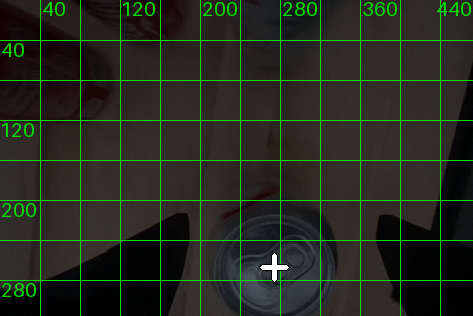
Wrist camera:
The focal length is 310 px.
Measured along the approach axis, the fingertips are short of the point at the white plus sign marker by 18 mm.
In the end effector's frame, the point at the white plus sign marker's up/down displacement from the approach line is 29 mm down.
